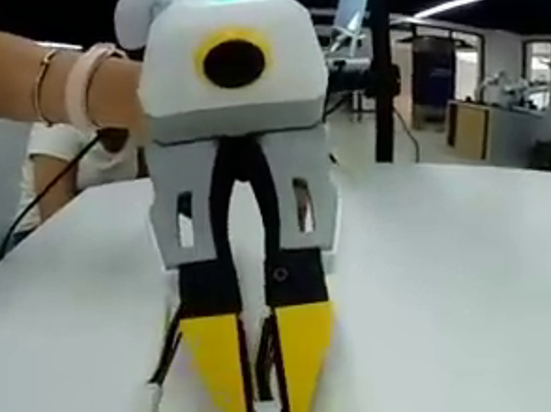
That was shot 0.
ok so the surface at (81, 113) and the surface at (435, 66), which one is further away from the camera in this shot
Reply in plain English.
From the camera's viewpoint, the farther of the surface at (81, 113) and the surface at (435, 66) is the surface at (435, 66).
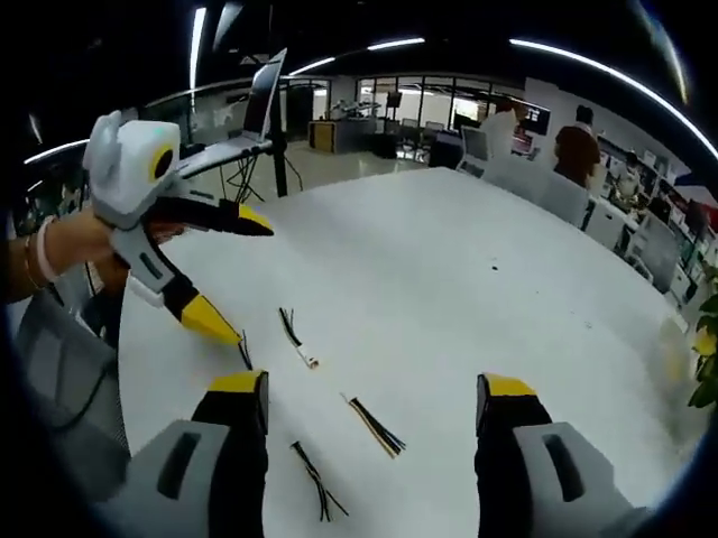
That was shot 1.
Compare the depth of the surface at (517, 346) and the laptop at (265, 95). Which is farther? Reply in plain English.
Checking the surface at (517, 346) against the laptop at (265, 95), the farther from the camera turns out to be the laptop at (265, 95).
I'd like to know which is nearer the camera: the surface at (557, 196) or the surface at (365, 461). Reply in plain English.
Checking the surface at (557, 196) against the surface at (365, 461), the one with less depth is the surface at (365, 461).
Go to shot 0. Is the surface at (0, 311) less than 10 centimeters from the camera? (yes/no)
No
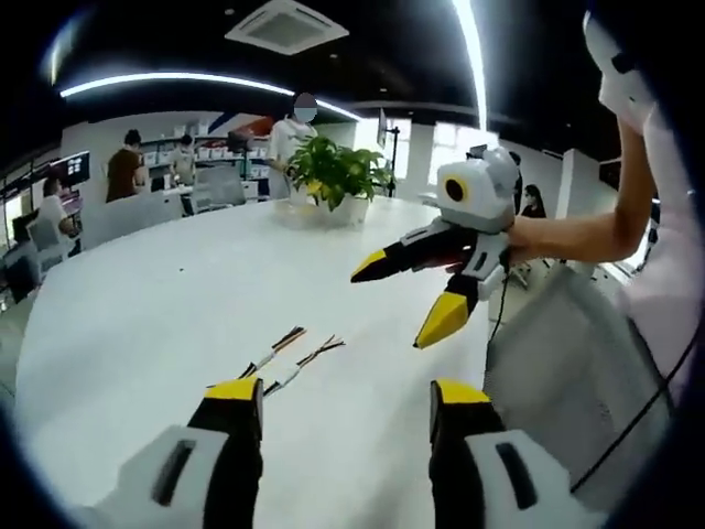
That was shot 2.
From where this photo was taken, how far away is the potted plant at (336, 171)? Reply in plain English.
The camera is separated from the potted plant at (336, 171) by 73.2 centimeters.
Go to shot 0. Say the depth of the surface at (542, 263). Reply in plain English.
The surface at (542, 263) appears at a camera distance of 26.0 centimeters.
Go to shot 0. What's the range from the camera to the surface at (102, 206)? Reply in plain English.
The camera sees the surface at (102, 206) at a depth of 44.3 centimeters.
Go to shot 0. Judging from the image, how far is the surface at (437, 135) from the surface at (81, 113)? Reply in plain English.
The segment joining the surface at (437, 135) and the surface at (81, 113) has a length of 611.4 centimeters.
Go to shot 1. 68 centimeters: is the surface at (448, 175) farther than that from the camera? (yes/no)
Yes
